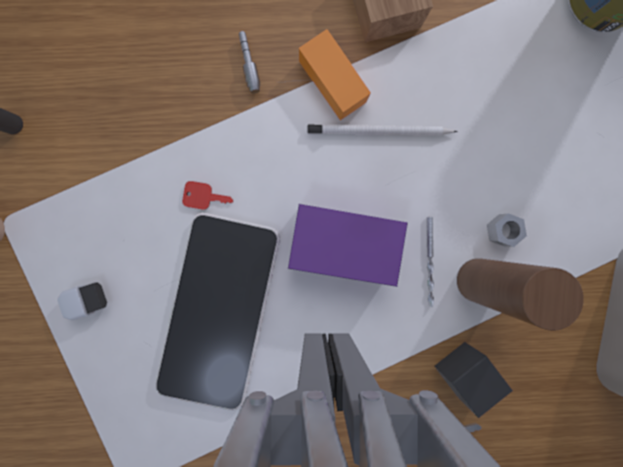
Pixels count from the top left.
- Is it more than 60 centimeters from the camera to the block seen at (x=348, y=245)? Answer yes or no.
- no
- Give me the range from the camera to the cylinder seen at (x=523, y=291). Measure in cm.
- approx. 20.0 centimeters
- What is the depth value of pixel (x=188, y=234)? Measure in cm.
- approx. 27.1 centimeters
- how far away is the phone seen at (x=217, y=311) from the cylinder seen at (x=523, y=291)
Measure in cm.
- approx. 22.7 centimeters
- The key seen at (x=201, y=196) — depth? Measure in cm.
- approx. 27.5 centimeters
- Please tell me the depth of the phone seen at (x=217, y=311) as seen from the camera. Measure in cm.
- approx. 27.0 centimeters
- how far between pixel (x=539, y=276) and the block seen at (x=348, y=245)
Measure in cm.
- approx. 12.5 centimeters
